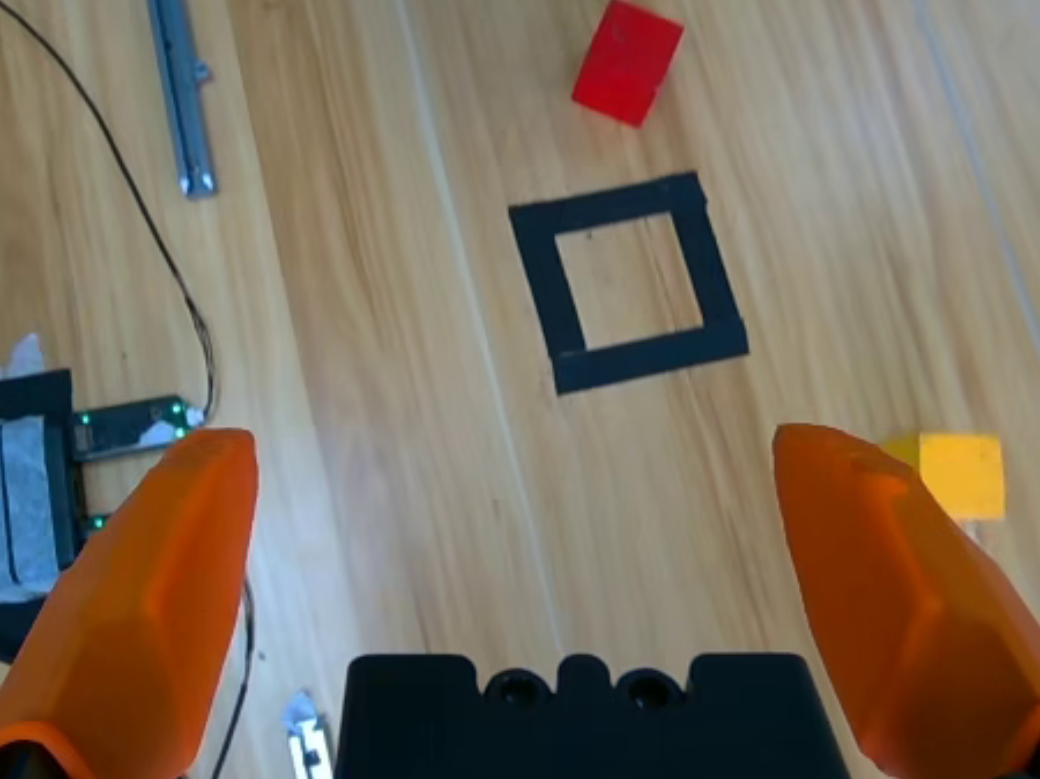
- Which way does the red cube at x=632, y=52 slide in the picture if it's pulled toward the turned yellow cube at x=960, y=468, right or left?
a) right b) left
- a) right
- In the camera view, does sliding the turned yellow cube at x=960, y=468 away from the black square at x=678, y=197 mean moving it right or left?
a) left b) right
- b) right
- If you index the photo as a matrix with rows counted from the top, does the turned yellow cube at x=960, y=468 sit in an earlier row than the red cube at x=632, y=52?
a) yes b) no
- b) no
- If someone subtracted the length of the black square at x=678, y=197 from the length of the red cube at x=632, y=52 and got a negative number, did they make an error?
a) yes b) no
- b) no
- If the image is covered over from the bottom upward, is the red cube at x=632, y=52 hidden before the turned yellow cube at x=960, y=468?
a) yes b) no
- b) no
